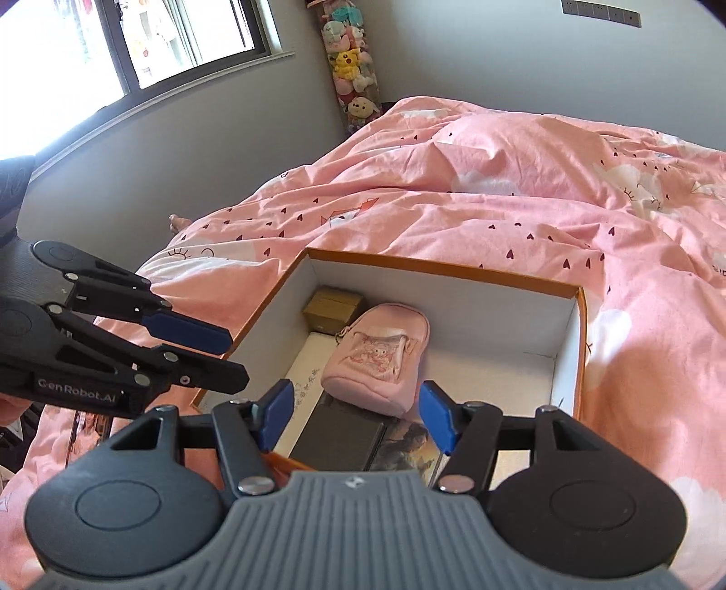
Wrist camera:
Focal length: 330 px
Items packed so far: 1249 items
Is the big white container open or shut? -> The big white container is open.
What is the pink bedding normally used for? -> Keeping warm in bed
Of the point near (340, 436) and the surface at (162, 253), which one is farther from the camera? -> surface at (162, 253)
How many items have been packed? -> So far, 1249 items have been packed.
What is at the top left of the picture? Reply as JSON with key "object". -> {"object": "window"}
